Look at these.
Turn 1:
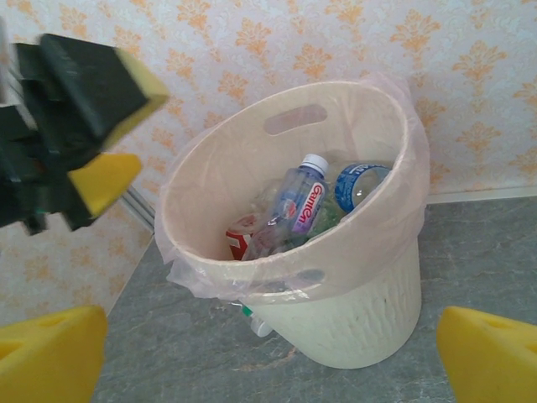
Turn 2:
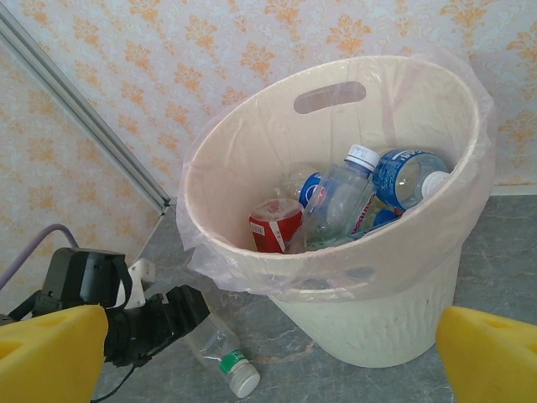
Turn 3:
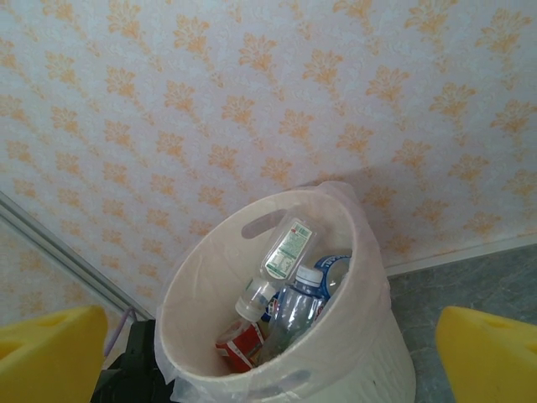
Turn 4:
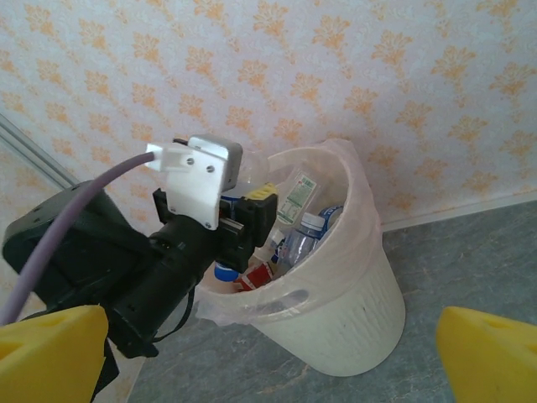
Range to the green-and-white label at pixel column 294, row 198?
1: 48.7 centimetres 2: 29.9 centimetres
1

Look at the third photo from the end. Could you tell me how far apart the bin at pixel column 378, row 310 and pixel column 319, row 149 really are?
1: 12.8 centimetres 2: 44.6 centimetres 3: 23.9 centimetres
3

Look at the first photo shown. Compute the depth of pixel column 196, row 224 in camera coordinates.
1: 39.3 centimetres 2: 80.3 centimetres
1

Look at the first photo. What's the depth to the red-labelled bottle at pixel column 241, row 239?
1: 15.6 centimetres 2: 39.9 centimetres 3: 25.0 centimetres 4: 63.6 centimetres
2

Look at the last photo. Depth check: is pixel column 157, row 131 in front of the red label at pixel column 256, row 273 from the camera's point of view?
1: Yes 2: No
2

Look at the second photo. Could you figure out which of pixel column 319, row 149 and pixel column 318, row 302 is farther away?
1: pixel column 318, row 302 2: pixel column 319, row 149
2

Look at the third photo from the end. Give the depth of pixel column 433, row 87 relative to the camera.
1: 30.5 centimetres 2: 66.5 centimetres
1

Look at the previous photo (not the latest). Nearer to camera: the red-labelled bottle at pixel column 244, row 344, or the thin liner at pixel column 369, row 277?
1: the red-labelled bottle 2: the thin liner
2

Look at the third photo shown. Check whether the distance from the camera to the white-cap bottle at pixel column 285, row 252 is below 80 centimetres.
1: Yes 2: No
1

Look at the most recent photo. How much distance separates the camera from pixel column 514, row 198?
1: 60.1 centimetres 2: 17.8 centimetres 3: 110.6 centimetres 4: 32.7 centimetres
1

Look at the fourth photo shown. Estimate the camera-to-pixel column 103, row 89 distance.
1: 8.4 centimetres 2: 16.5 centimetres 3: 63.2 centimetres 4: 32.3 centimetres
3

